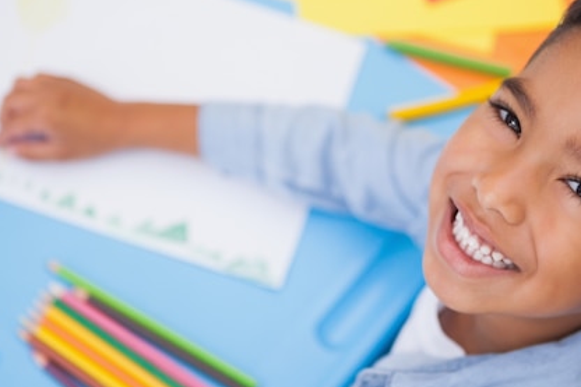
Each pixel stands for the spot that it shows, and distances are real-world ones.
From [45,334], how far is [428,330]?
0.27 meters

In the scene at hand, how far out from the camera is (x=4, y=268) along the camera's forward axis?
55 centimetres

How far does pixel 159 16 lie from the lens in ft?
2.11

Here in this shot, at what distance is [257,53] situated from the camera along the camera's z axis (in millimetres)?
641

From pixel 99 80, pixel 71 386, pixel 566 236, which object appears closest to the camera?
pixel 566 236

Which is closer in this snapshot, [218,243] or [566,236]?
[566,236]

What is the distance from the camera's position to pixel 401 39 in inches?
25.9

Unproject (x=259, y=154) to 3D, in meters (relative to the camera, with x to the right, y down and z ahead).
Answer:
(-0.02, -0.03, 0.59)

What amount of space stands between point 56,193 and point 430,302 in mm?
291

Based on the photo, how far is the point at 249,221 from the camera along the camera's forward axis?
1.91ft

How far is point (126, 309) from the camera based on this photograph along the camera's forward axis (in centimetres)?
54

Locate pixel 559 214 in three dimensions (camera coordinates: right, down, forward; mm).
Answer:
(152, 12, 429)

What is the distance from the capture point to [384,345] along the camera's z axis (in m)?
0.58

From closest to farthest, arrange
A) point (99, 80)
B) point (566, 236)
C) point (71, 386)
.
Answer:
1. point (566, 236)
2. point (71, 386)
3. point (99, 80)

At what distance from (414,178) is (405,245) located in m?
0.06

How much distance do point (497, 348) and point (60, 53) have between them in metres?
0.41

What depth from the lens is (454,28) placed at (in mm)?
669

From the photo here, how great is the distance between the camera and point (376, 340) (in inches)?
21.9

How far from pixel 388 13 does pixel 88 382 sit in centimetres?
39

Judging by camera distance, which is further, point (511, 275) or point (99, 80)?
point (99, 80)

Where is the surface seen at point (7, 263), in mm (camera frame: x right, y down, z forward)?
(-199, 49, 553)

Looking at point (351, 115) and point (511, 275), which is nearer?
point (511, 275)

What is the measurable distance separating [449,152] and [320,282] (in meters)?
0.15
